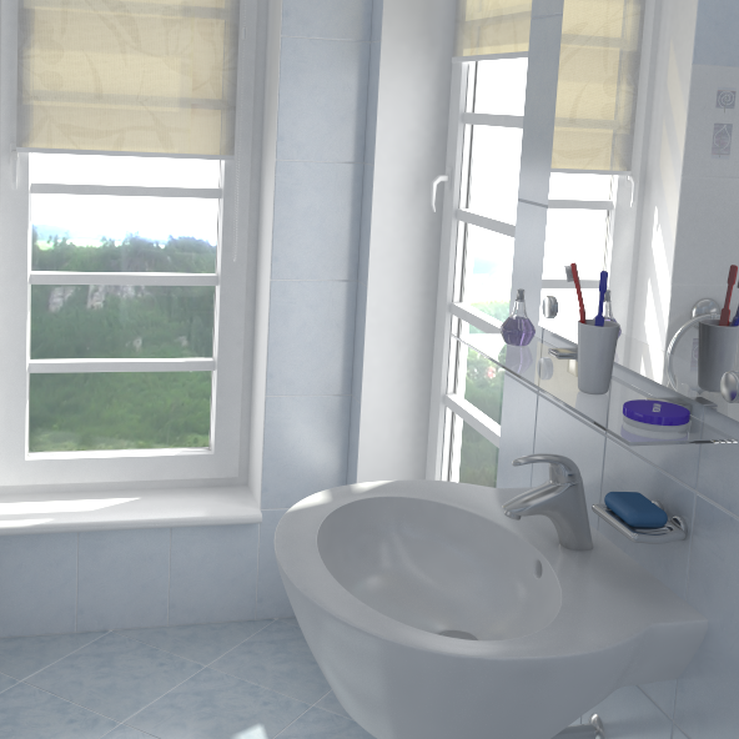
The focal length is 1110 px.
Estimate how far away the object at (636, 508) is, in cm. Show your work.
Opposite edges: (608, 492), (661, 527)
Real size: about 8.8 cm
Apparent size = sqrt((661 - 608)^2 + (527 - 492)^2) = 64 px
Distance = focal length * real size / apparent size = 1110 * 8.8 / 64 = 152.6 cm
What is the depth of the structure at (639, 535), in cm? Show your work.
Opposite edges: (593, 512), (686, 527)
Real size: about 13.1 cm
Apparent size = sqrt((686 - 593)^2 + (527 - 512)^2) = 94 px
Distance = focal length * real size / apparent size = 1110 * 13.1 / 94 = 154.7 cm
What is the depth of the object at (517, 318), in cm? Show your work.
Opposite edges: (524, 290), (503, 338)
Real size: about 8.8 cm
Apparent size = sqrt((524 - 503)^2 + (338 - 290)^2) = 52 px
Distance = focal length * real size / apparent size = 1110 * 8.8 / 52 = 187.8 cm
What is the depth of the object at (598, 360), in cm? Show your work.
Opposite edges: (601, 317), (598, 394)
Real size: about 10.9 cm
Apparent size = sqrt((601 - 598)^2 + (394 - 317)^2) = 77 px
Distance = focal length * real size / apparent size = 1110 * 10.9 / 77 = 157.1 cm
